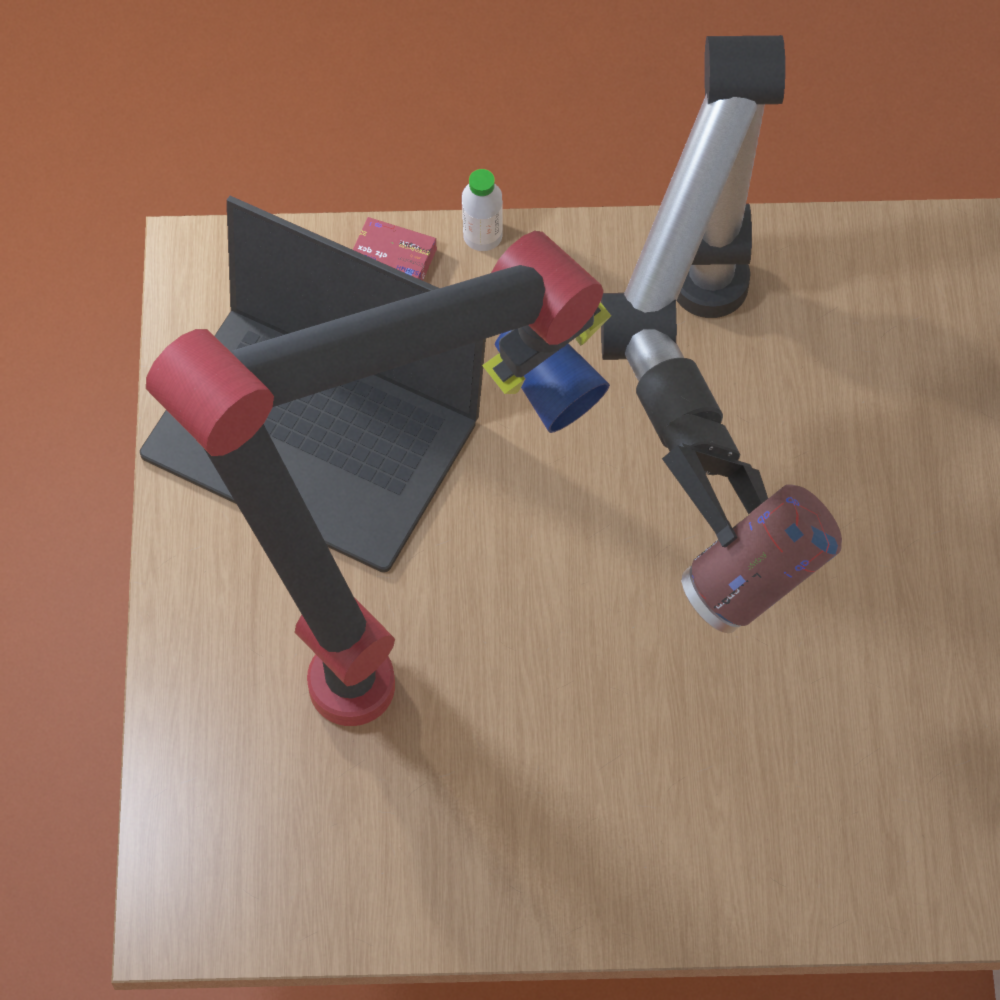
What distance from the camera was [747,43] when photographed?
268.2 centimetres

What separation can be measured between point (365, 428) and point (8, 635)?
864mm

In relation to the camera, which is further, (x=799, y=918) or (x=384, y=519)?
(x=384, y=519)

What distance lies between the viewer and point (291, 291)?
10.058 feet

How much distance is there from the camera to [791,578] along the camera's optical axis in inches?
102.88

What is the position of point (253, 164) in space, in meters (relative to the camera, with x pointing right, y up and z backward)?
(-0.378, 0.514, -4.064)

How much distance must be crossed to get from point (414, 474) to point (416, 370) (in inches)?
4.75

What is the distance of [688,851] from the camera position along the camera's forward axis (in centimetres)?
286.0

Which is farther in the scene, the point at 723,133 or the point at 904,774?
the point at 904,774

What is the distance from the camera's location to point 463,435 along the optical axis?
3.078 m

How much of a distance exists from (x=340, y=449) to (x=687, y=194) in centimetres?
57.1

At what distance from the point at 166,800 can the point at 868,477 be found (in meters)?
0.882

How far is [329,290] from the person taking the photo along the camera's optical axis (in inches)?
119.21

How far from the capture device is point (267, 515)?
7.897 feet

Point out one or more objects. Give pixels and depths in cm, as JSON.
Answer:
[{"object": "box", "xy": [397, 247], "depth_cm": 317.7}, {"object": "jar", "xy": [762, 559], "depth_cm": 260.4}]

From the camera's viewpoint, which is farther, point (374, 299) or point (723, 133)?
point (374, 299)

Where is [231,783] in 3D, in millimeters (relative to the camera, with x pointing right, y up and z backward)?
(-293, -310, -2898)

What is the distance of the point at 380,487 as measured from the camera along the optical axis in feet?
10.000
